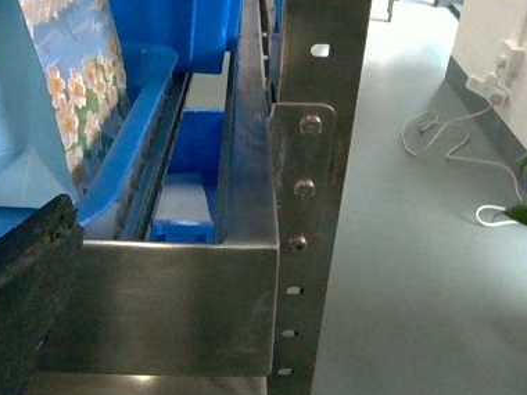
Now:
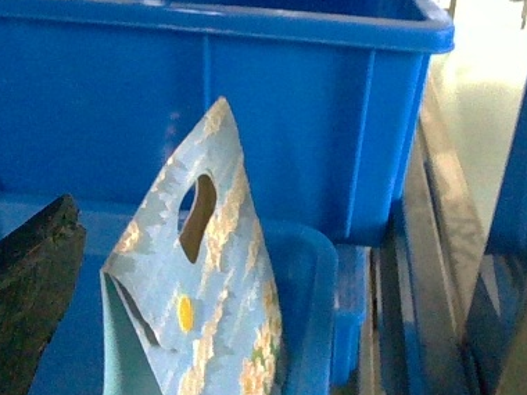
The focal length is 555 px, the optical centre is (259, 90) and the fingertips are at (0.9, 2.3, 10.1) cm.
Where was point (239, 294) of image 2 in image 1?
[84, 13]
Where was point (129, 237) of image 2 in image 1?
out of view
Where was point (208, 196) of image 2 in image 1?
out of view
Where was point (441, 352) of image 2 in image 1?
[253, 94]
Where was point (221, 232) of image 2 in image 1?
out of view
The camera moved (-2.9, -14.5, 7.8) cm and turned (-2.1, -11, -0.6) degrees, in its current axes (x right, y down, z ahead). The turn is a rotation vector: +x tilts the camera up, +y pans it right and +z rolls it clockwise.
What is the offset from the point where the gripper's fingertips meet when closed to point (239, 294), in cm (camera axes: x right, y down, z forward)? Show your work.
In image 1: (84, 13)
Lens distortion: small
Corrected for the turn = (84, 13) rotated by (2.1, 11, 0.6) degrees = (196, -6)
Parallax in y = -6 - 294 = -300 px
Pixels from centre = -6 - 90 = -96 px
Depth = (focal length * move down - pixels from centre * move ahead) / parallax = (555 * (-14.5) - (-96) * 7.8) / (-300) = (-8047.5 - (-748.8)) / (-300) = -7298.7 / (-300) = 24.3 cm
Right of the camera = (x - centre x) * depth / focal length = (239 - 259) * 24.3 / 555 = -0.9 cm
Down from the camera = (y - centre y) * depth / focal length = (294 - 90) * 24.3 / 555 = 8.9 cm
Offset = (right, down, depth) - fingertips = (-0.9, 8.9, 24.3) - (0.9, 2.3, 10.1) = (-1.8, 6.6, 14.2) cm
Between the fingers? no
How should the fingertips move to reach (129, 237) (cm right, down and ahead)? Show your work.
In image 1: out of view, so can't triangulate
Depth by eye ≈ 16.1 cm
Right of the camera = (x - centre x) * depth / focal length = (129 - 259) * 16.1 / 555 = -3.8 cm
Down from the camera = (y - centre y) * depth / focal length = (237 - 90) * 16.1 / 555 = 4.3 cm
Offset = (right, down, depth) - fingertips = (-3.8, 4.3, 16.1) - (0.9, 2.3, 10.1) = (-4.7, 2.0, 6.0) cm
Between the fingers? no
